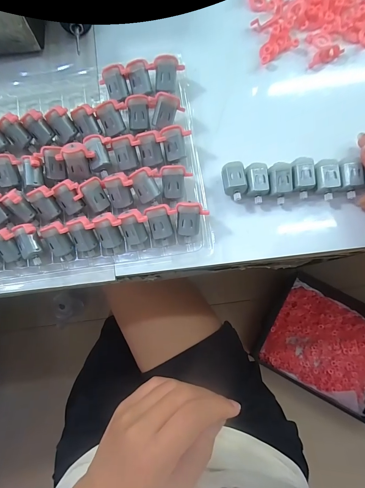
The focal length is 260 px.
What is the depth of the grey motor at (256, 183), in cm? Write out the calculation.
Opposite edges: (256, 162), (259, 204)
Actual size ≈ 3.7 cm
Size in the image = √((259 − 256)² + (204 − 162)²) = 42 px
Depth = focal length × actual size / size in the image = 260 × 3.7 / 42 = 22.9 cm
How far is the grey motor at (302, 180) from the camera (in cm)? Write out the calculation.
Opposite edges: (302, 157), (305, 198)
Actual size ≈ 3.6 cm
Size in the image = √((305 − 302)² + (198 − 157)²) = 41 px
Depth = focal length × actual size / size in the image = 260 × 3.6 / 41 = 22.8 cm
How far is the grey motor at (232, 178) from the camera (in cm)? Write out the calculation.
Opposite edges: (230, 162), (237, 200)
Actual size ≈ 3.4 cm
Size in the image = √((237 − 230)² + (200 − 162)²) = 39 px
Depth = focal length × actual size / size in the image = 260 × 3.4 / 39 = 22.7 cm
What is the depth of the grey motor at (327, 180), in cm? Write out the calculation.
Opposite edges: (326, 159), (329, 200)
Actual size ≈ 3.6 cm
Size in the image = √((329 − 326)² + (200 − 159)²) = 41 px
Depth = focal length × actual size / size in the image = 260 × 3.6 / 41 = 22.8 cm
